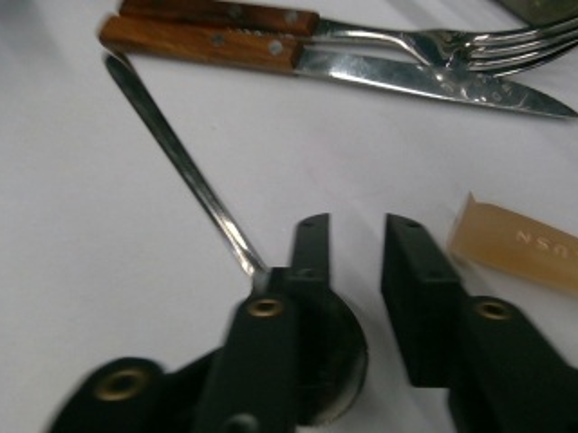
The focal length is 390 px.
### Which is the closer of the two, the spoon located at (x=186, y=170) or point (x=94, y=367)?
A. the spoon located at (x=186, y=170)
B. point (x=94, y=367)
B

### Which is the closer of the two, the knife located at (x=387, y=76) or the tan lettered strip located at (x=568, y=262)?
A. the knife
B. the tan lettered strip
B

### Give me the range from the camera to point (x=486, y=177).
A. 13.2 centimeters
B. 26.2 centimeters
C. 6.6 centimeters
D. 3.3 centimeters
A

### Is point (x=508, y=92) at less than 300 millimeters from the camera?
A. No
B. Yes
B

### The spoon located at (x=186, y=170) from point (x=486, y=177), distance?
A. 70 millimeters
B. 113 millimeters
B

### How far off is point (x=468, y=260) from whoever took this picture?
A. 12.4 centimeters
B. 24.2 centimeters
A

